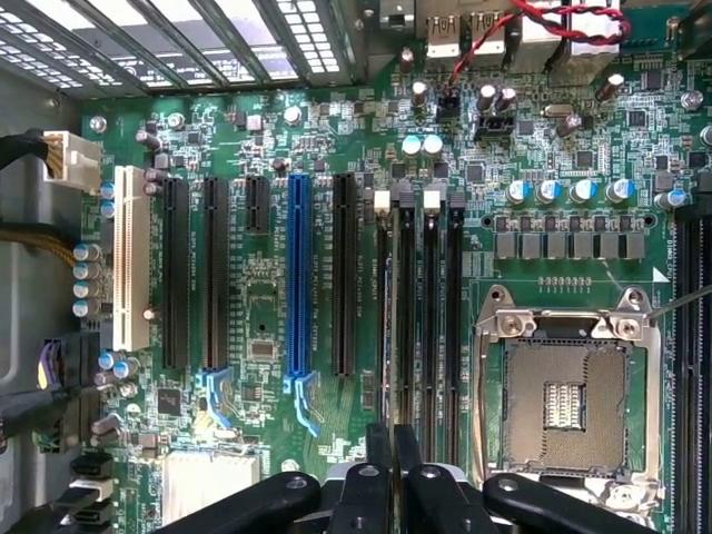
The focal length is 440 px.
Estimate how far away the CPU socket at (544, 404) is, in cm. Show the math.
Actual size ≈ 7.8 cm
Edge pixels: (471, 403), (659, 406)
Apparent size = √((659 − 471)² + (406 − 403)²) = 188 px
Depth = focal length × actual size / apparent size = 440 × 7.8 / 188 = 18.3 cm
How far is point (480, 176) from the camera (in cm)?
19.3
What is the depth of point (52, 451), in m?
0.19
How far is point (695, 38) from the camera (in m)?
0.17
